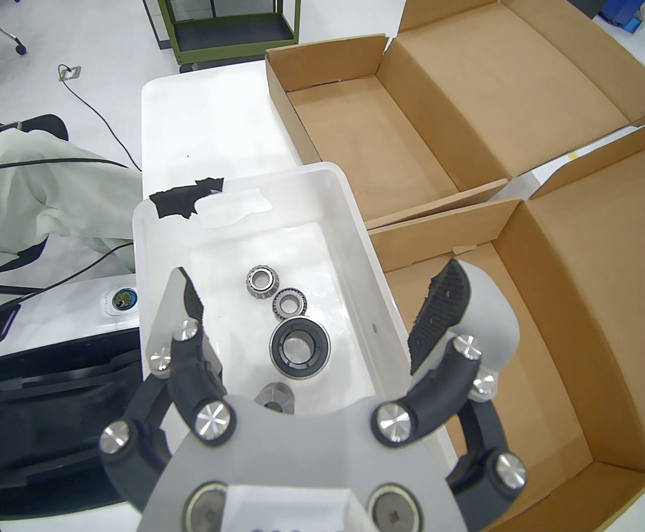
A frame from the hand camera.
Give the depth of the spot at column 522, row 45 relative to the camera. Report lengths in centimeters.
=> 31.5 centimeters.
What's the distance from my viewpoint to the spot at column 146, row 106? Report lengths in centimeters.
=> Roughly 38.4 centimeters.
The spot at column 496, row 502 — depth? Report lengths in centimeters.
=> I'd estimate 5.2 centimeters.
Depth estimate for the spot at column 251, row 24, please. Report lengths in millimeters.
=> It's about 1236 millimeters away.
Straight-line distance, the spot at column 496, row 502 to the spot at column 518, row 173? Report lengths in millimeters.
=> Close to 342 millimeters.
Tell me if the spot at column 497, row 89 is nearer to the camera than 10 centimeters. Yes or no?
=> No.
